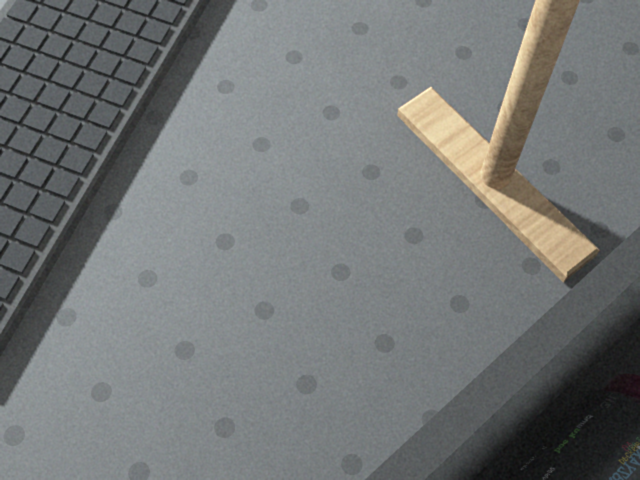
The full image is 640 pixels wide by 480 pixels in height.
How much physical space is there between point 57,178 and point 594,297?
37.6 centimetres

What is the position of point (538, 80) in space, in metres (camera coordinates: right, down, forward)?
(0.118, -0.086, 0.505)

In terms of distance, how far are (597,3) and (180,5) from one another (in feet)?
1.006

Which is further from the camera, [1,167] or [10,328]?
[1,167]

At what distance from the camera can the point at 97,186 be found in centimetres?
61.2

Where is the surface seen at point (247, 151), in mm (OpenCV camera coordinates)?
(-49, -60, 633)

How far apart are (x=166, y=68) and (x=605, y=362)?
351 millimetres

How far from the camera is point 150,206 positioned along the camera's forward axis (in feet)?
2.012

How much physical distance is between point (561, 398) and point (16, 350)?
12.89 inches

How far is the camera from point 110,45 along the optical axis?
2.136ft

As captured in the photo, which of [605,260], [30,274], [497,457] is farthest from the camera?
[30,274]

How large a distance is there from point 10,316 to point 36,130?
133mm

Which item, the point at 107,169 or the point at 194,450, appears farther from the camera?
the point at 107,169

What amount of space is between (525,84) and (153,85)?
0.263 m

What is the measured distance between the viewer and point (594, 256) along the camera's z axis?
596mm

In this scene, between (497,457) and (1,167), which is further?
(1,167)

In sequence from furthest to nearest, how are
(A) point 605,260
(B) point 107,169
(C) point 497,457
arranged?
(B) point 107,169 → (C) point 497,457 → (A) point 605,260

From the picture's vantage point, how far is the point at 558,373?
16.42 inches

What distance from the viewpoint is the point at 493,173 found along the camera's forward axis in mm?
595

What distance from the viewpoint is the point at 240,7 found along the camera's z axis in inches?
27.15

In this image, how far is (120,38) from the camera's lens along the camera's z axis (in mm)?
654

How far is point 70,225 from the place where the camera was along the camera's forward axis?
59.3 cm

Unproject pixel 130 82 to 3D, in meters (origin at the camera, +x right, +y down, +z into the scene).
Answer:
(-0.129, -0.107, 0.638)
